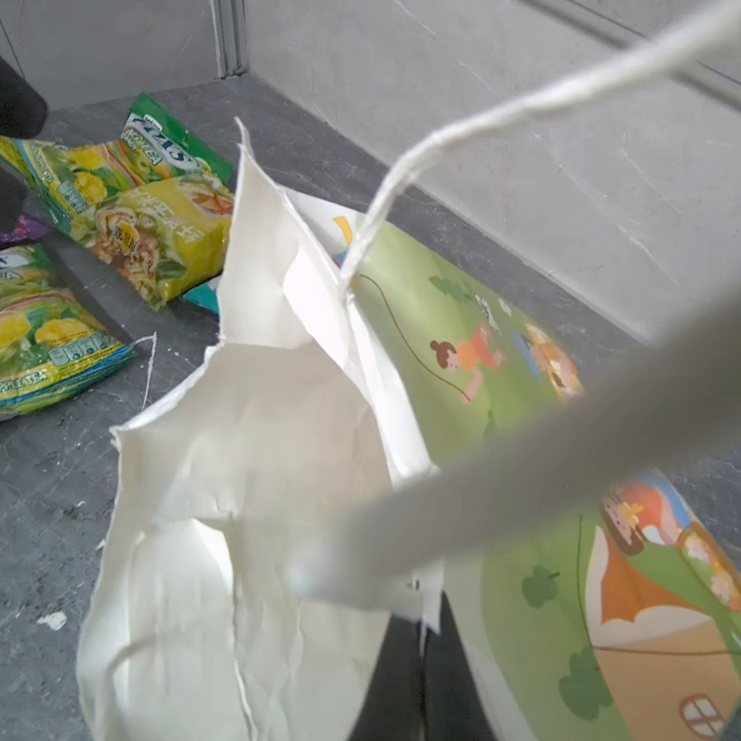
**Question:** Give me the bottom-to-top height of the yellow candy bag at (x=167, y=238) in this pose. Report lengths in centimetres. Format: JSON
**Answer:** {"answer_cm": 5.0}

